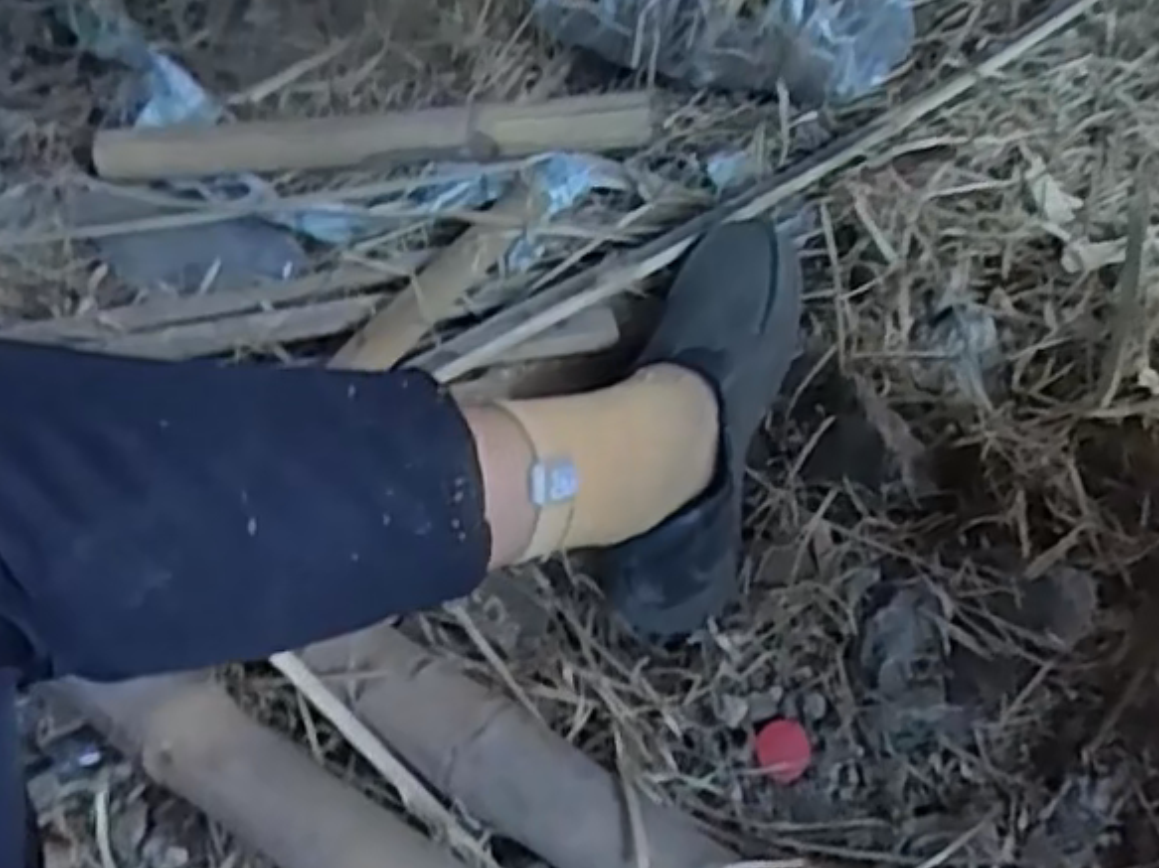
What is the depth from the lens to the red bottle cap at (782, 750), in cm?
63.8
